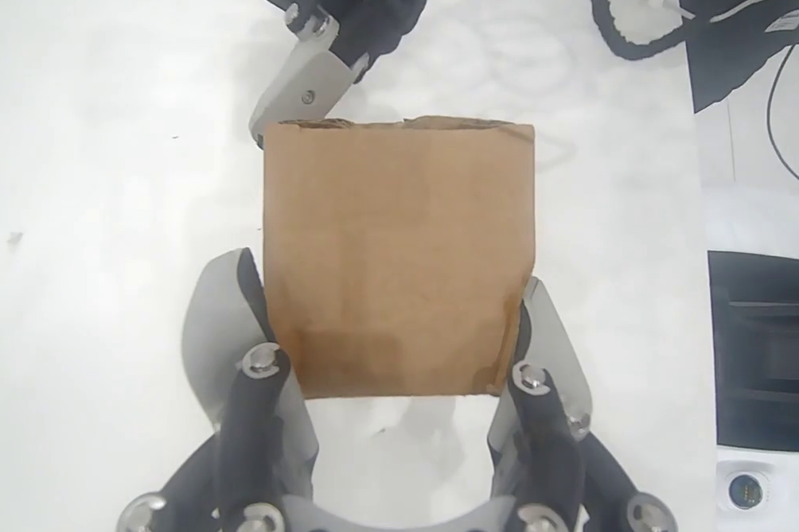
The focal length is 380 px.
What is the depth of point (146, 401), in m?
0.199
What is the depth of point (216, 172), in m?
0.223
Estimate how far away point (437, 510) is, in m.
0.198
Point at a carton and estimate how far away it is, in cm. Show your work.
Position in the image: (398, 246)
Edge pixels: (263, 258), (535, 255)
Span in pixels = √((535 − 263)² + (258 − 255)²) = 272 px
Actual span ≈ 8.5 cm
Depth = focal length × actual span / span in pixels = 380 × 8.5 / 272 = 11.9 cm
